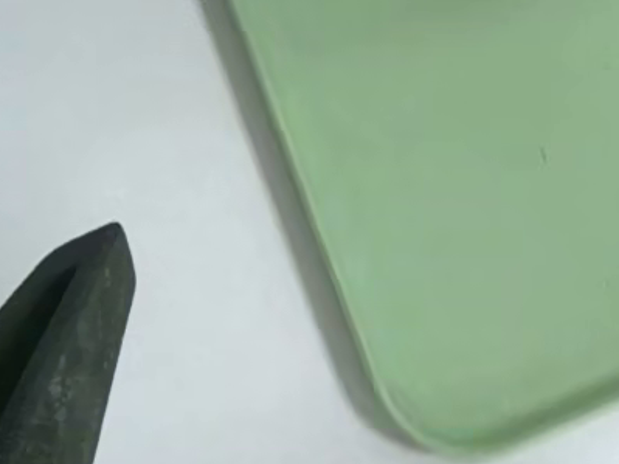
How much distance separates the camera from pixel x=456, y=0? Round it. Say it as you would aloud.
Answer:
thirty-five centimetres
In this image, is pixel x=444, y=137 over 50 centimetres away from the camera? (yes/no)
Answer:
no
In this picture, how far from the camera is pixel x=414, y=436? Round it. Say it as you would aloud.
Answer:
thirty-one centimetres
